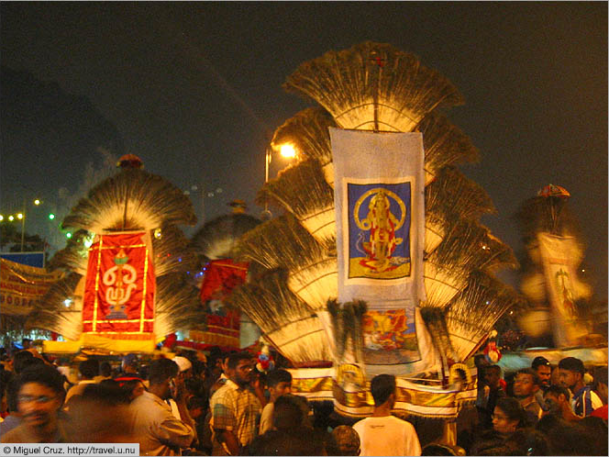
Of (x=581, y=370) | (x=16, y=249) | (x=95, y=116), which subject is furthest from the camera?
(x=16, y=249)

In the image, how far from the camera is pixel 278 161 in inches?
363

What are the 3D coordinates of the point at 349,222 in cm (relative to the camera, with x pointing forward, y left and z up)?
(656, -46, 6)

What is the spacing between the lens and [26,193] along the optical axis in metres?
12.1

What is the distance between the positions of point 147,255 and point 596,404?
6.05 meters

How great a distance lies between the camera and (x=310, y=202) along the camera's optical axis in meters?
6.77

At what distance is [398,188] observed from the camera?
658cm

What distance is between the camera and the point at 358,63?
21.9 ft

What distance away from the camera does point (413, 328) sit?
642cm

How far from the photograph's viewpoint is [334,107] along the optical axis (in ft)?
22.3

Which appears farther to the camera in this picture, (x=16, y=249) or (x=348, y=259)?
(x=16, y=249)

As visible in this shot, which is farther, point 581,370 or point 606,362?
point 606,362

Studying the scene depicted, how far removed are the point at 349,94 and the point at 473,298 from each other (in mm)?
2496

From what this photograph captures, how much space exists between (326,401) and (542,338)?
2982 mm

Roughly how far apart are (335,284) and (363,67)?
2283mm

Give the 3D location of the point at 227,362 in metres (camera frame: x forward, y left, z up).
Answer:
(5.30, 0.63, -1.11)

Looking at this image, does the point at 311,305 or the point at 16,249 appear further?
the point at 16,249

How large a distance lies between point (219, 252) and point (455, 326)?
5.73 meters

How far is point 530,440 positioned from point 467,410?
2.62 metres

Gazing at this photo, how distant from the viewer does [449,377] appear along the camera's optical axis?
623 cm

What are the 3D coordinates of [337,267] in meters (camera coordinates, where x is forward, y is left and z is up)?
(6.61, -0.34, -0.40)

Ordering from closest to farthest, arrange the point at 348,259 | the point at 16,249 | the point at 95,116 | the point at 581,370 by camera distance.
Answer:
the point at 581,370 → the point at 348,259 → the point at 95,116 → the point at 16,249

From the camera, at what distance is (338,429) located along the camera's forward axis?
12.6ft
